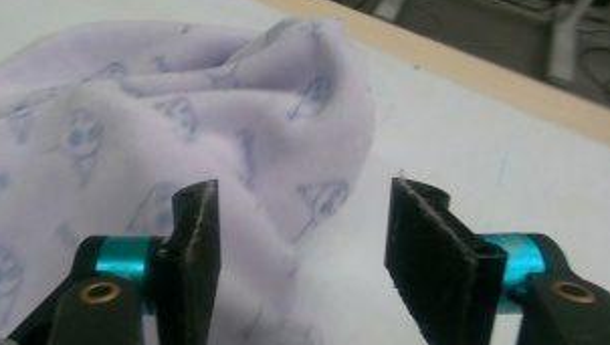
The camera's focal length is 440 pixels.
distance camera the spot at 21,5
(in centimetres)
~28.4 centimetres
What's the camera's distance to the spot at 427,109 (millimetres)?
~283 millimetres
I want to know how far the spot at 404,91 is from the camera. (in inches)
~11.5 inches
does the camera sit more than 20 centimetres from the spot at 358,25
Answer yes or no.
yes
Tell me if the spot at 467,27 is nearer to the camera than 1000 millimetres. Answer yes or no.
no
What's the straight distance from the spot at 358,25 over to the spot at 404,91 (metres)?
~0.096 metres
